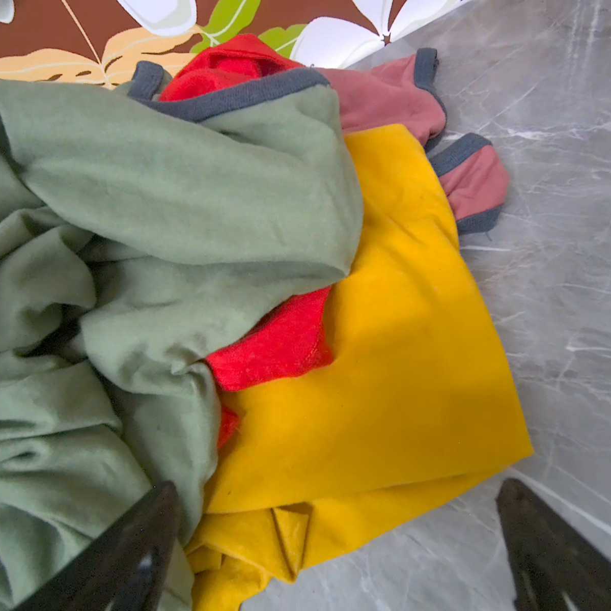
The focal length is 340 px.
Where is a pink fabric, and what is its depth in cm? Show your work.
Position in the image: (476, 183)
Edge pixels: (466, 159), (487, 209)
Apparent span = sqrt((487 - 466)^2 + (209 - 159)^2) = 54 px
True span ≈ 3.6 cm
Depth = focal length * true span / apparent span = 340 * 3.6 / 54 = 22.7 cm
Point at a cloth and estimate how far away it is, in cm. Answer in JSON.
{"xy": [76, 240], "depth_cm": 15.4}
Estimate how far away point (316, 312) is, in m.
0.171
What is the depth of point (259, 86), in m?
0.168
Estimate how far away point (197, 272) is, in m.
0.165
